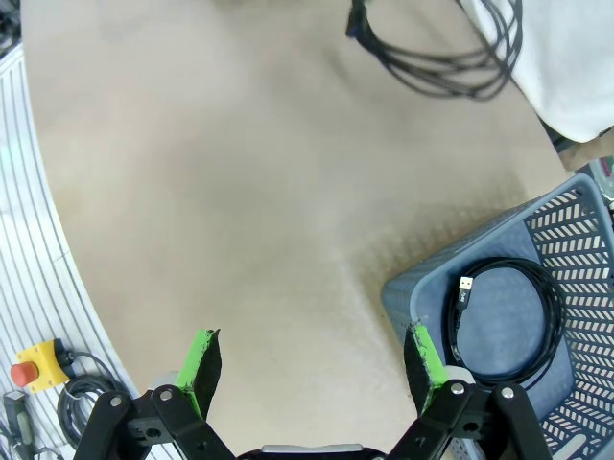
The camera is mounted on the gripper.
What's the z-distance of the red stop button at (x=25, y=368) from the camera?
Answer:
37.5 centimeters.
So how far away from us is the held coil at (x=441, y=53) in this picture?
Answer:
37.6 centimeters.
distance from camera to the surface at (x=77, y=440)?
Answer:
43.1 centimeters.
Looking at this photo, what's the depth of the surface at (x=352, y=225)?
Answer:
35.4 centimeters.
